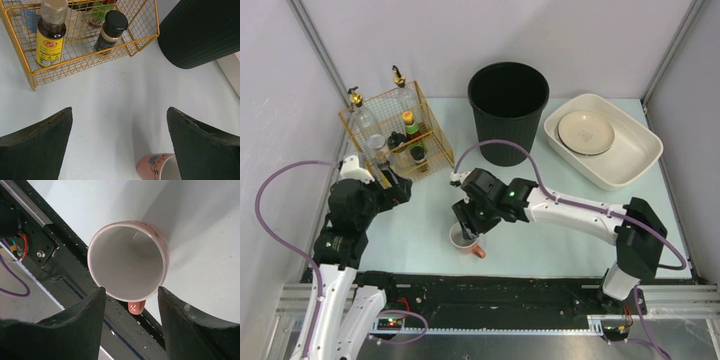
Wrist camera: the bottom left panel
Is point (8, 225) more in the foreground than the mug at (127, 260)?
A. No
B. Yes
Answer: A.
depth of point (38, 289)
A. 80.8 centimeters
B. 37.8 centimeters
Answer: B.
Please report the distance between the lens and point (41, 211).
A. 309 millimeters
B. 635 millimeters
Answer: A.
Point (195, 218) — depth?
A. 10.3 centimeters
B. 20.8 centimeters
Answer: B.
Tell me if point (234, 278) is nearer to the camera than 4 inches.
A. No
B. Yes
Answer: A.
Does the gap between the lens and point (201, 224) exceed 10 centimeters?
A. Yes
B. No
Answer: A.
